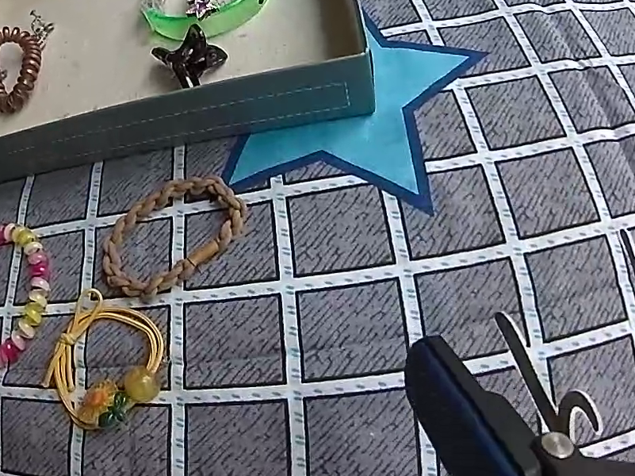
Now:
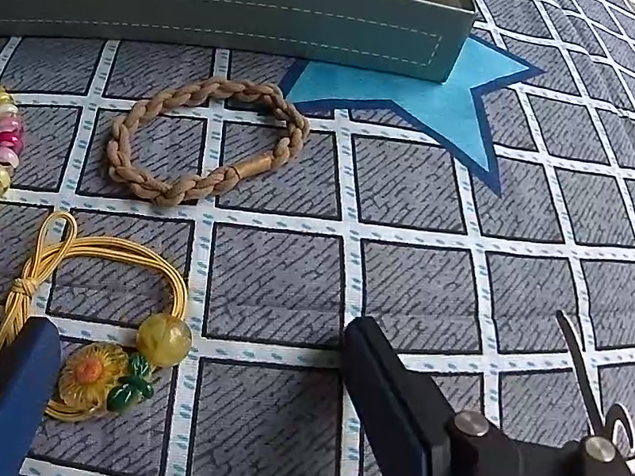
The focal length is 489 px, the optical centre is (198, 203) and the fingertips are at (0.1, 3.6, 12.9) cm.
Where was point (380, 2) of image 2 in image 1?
[288, 75]
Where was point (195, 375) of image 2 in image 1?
[182, 416]
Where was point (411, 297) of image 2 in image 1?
[340, 332]
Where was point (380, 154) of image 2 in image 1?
[312, 208]
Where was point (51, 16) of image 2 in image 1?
[50, 157]
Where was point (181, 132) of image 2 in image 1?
[155, 233]
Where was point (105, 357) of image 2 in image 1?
[104, 393]
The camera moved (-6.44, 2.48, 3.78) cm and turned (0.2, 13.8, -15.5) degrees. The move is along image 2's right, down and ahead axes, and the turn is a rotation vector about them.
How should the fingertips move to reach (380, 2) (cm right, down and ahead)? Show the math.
In image 1: (288, 75)
Lens distortion: too large to triangulate
Estimated depth ≈ 14.9 cm
Right of the camera ≈ 6.2 cm
Down from the camera ≈ -6.8 cm
From the fingertips = (right, down, depth) - fingertips = (6.2, -6.8, 14.9) - (0.1, 3.6, 12.9) = (6.1, -10.4, 2.0) cm
Would closing now pinch that exact spot? no
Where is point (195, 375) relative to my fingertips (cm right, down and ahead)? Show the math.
In image 1: (182, 416)
Lens distortion: large, but it has little effect on this depth
With the camera's turn undone = (182, 416) rotated by (-0.2, -13.8, 15.5) degrees = (1, 400)
Shift in x = 1 - 195 = -194 px
Pixels from centre = 1 - 198 = -197 px
Depth = (focal length * move right - pixels from centre * move ahead) / shift = (489 * (-6.44) - (-197) * 3.78) / (-194) = (-3149.16 - (-744.66)) / (-194) = -2404.5 / (-194) = 12.4 cm
Right of the camera ≈ -0.1 cm
Down from the camera ≈ 4.6 cm
From the fingertips = (right, down, depth) - fingertips = (-0.1, 4.6, 12.4) - (0.1, 3.6, 12.9) = (-0.2, 1.0, -0.5) cm
Would closing now pinch that exact spot? yes
